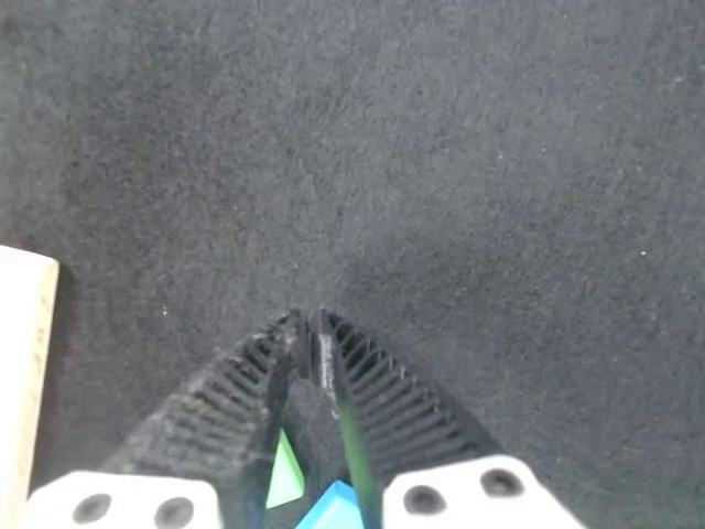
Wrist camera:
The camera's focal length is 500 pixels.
Input: Nearer to camera: the black desk at column 441, row 132, or the point at column 346, row 386?
Output: point at column 346, row 386
Input: What depth would a depth sensor at the camera report for the point at column 304, row 160 (cm)? Number only.
Output: 13.4
Input: distance from the point at column 177, row 310 to the black desk at column 441, row 132 (cm)? Number only.
Output: 8.7
